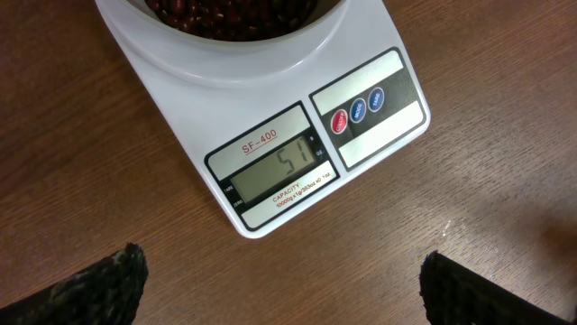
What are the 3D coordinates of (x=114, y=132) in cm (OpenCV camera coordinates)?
(-10.8, -1.9, 17.9)

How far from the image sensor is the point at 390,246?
0.707 ft

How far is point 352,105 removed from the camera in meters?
0.186

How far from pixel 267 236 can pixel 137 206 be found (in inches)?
3.34

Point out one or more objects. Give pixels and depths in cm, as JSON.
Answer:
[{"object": "scale", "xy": [270, 107], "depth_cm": 17.4}]

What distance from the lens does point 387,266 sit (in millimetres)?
215

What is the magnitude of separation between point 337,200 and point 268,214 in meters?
0.054

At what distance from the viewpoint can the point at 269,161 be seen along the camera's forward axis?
0.584 feet

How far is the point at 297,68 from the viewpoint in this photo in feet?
0.555

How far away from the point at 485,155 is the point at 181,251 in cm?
23.5

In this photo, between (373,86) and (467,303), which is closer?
(467,303)

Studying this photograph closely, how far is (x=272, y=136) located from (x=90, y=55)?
0.398 feet

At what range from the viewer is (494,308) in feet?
0.215

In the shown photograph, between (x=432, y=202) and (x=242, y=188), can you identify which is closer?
(x=242, y=188)

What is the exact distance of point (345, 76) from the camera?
0.182 meters

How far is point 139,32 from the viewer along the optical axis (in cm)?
14.6

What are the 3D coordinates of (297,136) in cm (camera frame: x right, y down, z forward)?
(0.5, -1.6, 18.0)

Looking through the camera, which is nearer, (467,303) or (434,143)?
(467,303)
